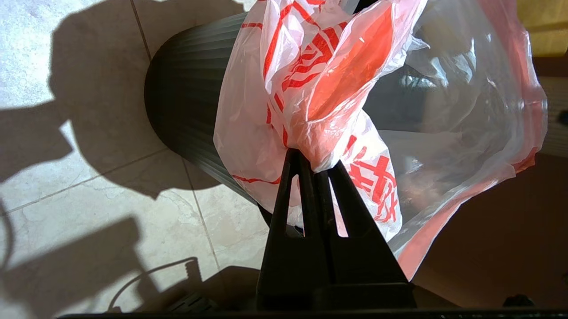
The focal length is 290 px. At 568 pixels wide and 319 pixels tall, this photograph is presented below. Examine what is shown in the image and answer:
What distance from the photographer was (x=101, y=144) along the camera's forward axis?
0.36 meters

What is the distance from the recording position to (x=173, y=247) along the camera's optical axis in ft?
1.53

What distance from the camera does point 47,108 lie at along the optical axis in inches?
12.59

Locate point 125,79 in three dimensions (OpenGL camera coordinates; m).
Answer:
(-0.201, 0.106, -0.369)

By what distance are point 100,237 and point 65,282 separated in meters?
0.07

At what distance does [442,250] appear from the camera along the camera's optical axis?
1.09 m

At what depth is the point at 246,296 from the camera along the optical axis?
61.2 centimetres

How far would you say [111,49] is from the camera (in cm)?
35.1

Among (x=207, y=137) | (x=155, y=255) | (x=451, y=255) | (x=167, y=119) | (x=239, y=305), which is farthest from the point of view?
(x=451, y=255)

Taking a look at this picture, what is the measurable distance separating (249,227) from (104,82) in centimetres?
35.6

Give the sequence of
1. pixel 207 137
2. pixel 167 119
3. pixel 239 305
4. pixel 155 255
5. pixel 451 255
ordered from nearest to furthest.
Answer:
pixel 207 137
pixel 167 119
pixel 155 255
pixel 239 305
pixel 451 255

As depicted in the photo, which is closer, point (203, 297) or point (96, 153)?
point (96, 153)

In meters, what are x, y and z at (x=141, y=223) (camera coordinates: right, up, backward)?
(-0.207, -0.091, -0.422)

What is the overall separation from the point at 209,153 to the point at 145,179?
169 mm

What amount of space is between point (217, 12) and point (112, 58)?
182 mm

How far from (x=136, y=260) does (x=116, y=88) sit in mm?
249

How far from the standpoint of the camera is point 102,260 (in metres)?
0.40

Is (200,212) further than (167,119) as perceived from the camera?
Yes

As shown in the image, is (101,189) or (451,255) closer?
(101,189)

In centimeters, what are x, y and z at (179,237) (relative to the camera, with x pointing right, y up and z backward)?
(-16.7, -12.3, -47.1)

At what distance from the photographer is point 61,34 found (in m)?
0.32

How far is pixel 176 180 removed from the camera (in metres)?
0.45

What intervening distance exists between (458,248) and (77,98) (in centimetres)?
119.9
